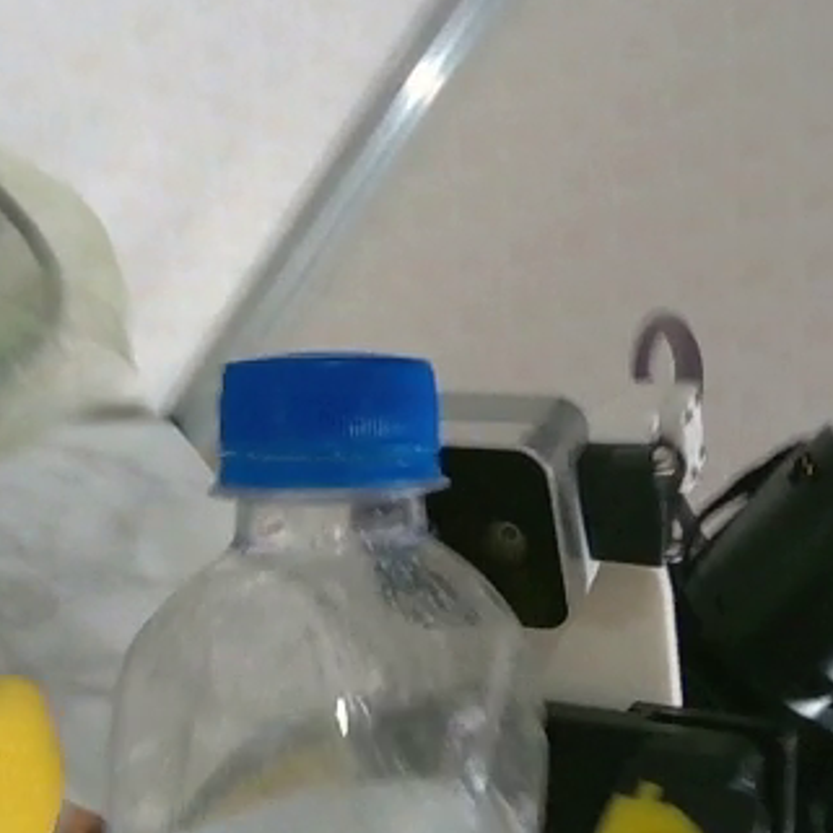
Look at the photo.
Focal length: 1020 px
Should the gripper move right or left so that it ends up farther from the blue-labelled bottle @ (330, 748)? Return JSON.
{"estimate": "right"}
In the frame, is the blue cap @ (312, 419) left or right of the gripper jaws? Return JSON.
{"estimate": "left"}
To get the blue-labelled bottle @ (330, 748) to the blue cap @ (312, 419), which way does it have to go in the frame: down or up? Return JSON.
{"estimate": "up"}
